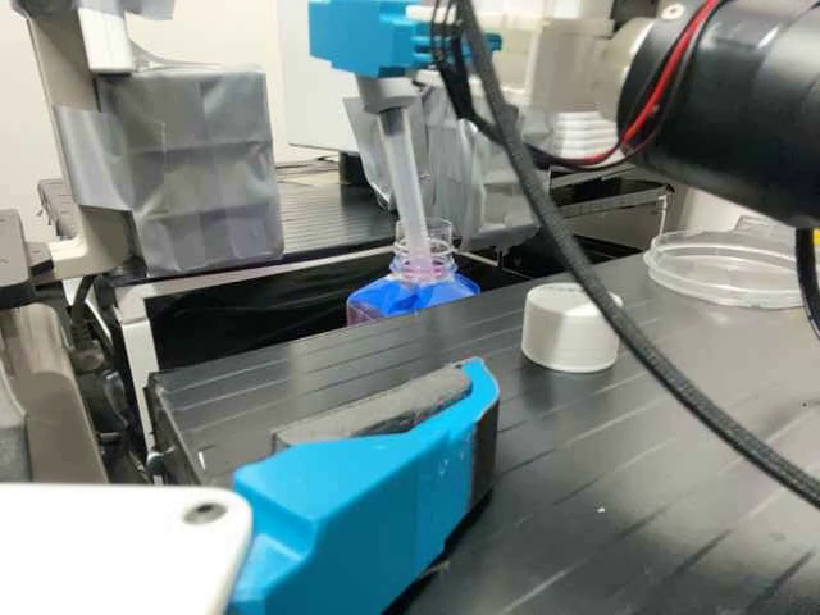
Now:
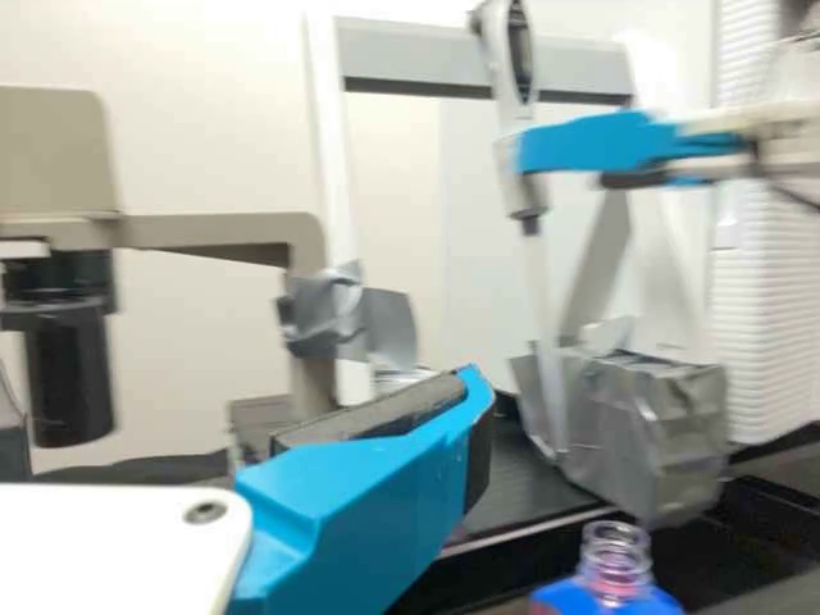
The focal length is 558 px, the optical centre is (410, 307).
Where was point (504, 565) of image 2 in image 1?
[328, 287]
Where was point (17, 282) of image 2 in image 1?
out of view
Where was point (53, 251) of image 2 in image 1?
out of view
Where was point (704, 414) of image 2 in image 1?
[530, 132]
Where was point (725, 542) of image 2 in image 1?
hidden
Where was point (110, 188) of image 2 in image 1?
out of view
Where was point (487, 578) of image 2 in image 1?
[311, 299]
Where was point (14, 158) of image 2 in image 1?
out of view
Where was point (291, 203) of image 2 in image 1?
out of view
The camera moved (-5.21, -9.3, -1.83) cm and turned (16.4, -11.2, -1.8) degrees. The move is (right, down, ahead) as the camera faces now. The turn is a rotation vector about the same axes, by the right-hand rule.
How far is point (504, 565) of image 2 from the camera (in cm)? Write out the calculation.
In image 1: (328, 287)
Lens distortion: small
With the camera's turn undone = (328, 287) rotated by (-16.4, 11.2, 1.8) degrees = (436, 449)
Parallax in y = 449 - 565 = -116 px
Pixels from centre = 449 - 307 = 142 px
Depth = (focal length · move down - pixels from centre · move ahead) / parallax = (558 · (-9.3) - 142 · (-1.83)) / (-116) = (-5189.4 - (-259.86)) / (-116) = -4929.54 / (-116) = 42.5 cm
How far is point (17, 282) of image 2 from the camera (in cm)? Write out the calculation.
In image 1: out of view, so can't triangulate
Estimated depth ≈ 30.5 cm
